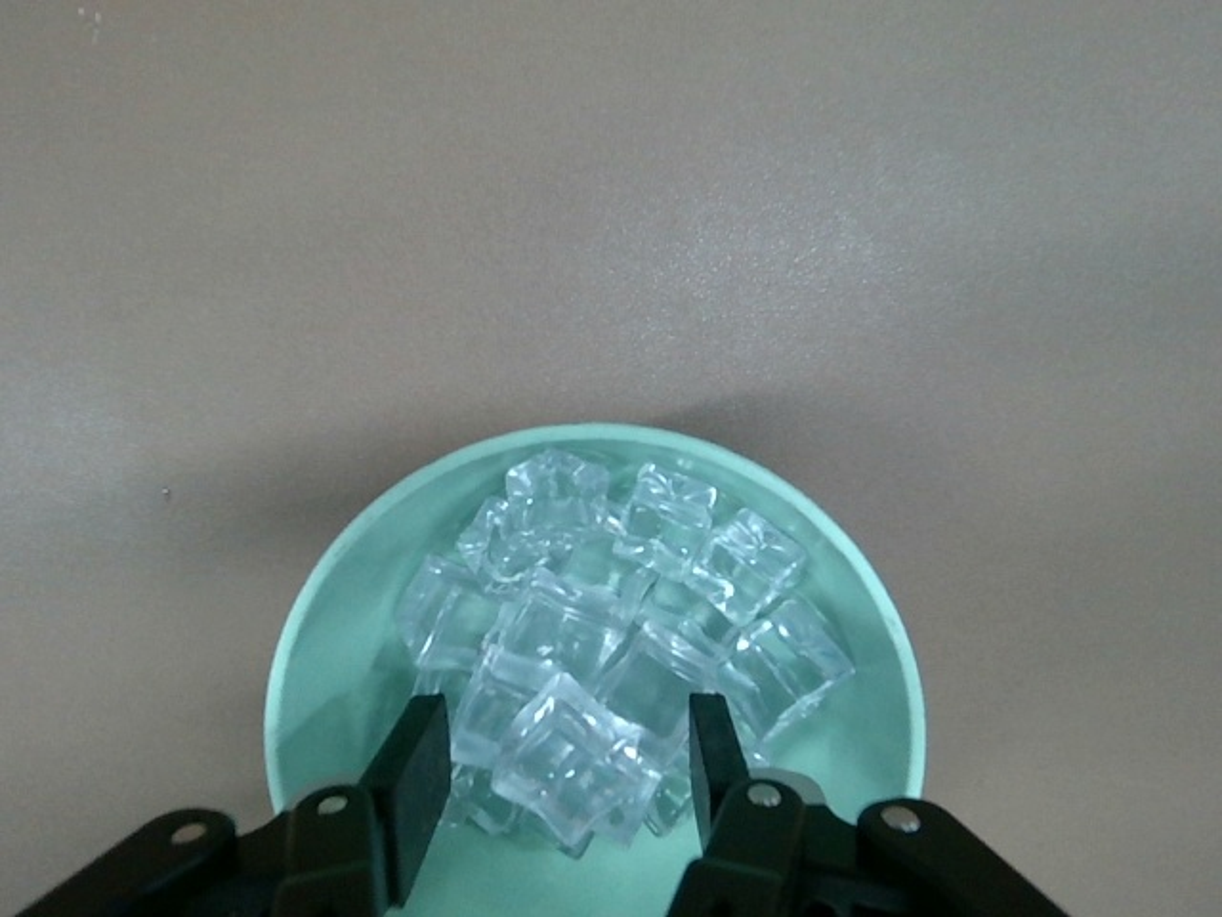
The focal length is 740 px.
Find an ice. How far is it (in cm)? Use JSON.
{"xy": [749, 562], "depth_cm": 16.8}
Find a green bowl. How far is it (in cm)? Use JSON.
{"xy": [340, 669], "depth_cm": 16.6}
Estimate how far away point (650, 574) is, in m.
0.17
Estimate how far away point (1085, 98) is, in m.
0.18
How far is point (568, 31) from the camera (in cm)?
18.3
